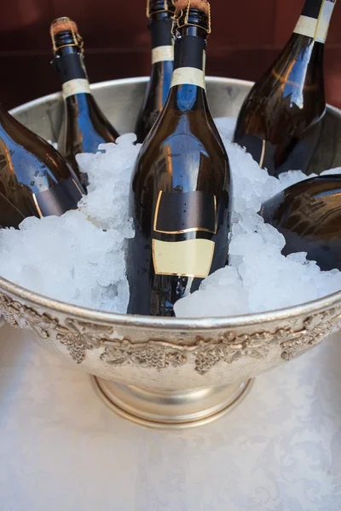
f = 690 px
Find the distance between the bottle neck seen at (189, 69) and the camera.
61.0 centimetres.
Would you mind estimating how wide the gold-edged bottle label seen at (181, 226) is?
5.2 centimetres.
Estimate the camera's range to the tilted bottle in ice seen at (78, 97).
76.6 centimetres.
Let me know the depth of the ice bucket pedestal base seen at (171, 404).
64.6 centimetres.
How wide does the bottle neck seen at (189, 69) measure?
2.7 centimetres.
